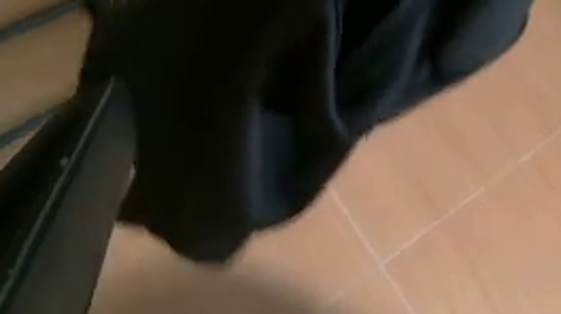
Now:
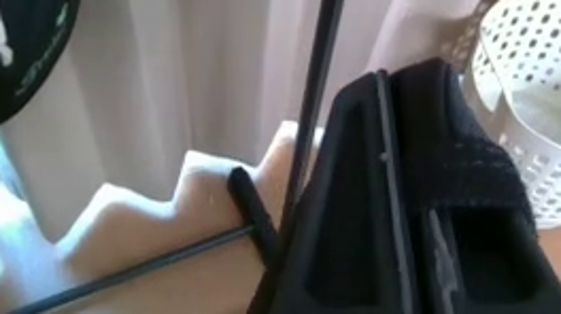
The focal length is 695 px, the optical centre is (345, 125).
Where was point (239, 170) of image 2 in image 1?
out of view
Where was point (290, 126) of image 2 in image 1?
out of view
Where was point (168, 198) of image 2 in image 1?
out of view
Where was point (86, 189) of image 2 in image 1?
out of view
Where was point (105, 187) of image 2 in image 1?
out of view
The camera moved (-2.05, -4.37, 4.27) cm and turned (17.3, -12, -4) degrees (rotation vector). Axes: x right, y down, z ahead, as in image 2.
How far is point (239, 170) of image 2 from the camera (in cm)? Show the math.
In image 1: out of view, so can't triangulate
Estimated depth ≈ 130.3 cm
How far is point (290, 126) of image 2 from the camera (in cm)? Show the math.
In image 1: out of view, so can't triangulate
Estimated depth ≈ 137.1 cm
